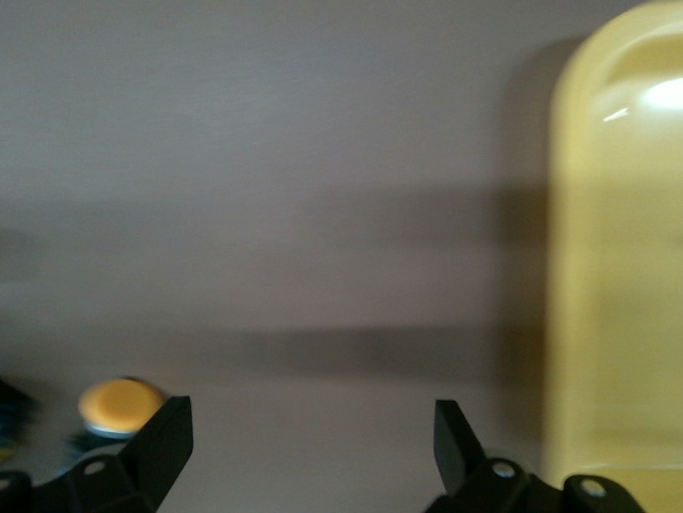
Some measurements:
Query: Between saying the yellow tray at pixel <615, 280> is on the photo's right and saying it is on the photo's left, which is the mistake, the first or the second?
Result: The second
Query: If the gripper swept sideways toward the yellow button at pixel <114, 406>, which of its sides, left or right, would the gripper reach last, as seen from the camera?
Result: Left
Query: Which direction, left or right, would a camera pan that heads toward the yellow button at pixel <114, 406>?
Result: Left
